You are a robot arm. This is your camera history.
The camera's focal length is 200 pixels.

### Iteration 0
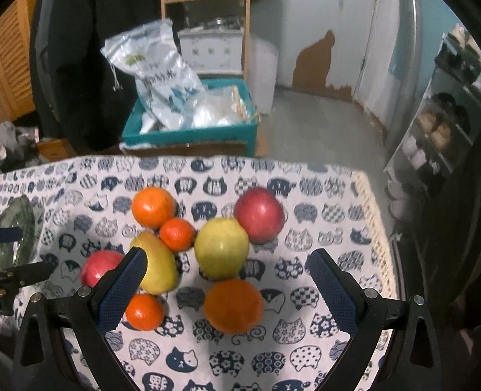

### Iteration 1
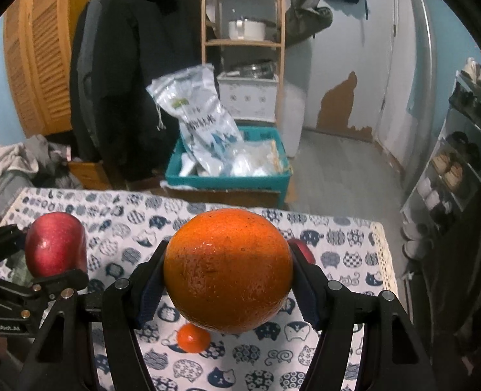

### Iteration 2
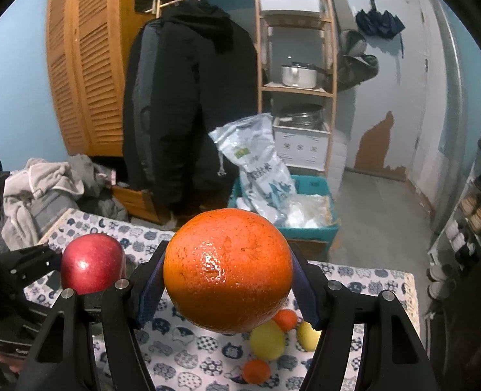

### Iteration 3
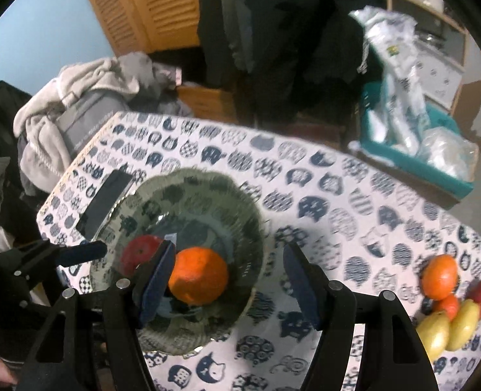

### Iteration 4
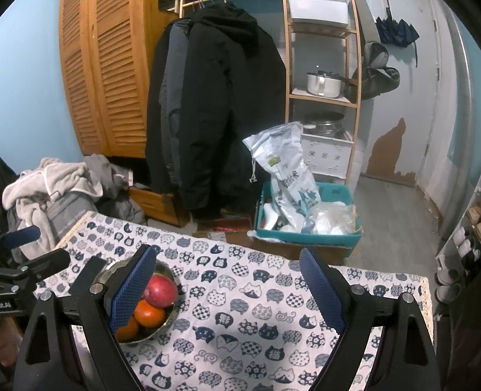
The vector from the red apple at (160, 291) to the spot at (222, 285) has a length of 0.14 m.
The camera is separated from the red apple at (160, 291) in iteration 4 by 0.32 m.
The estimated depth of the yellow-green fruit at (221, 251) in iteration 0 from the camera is 0.22 m.
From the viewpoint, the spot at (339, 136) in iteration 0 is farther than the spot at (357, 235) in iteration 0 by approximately 0.82 m.
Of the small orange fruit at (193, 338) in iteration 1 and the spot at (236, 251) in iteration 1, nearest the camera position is the spot at (236, 251) in iteration 1.
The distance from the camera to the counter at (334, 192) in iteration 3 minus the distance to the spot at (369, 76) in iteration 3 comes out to -0.13 m.
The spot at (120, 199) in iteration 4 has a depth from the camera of 0.96 m.
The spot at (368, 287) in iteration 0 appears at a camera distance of 0.22 m.
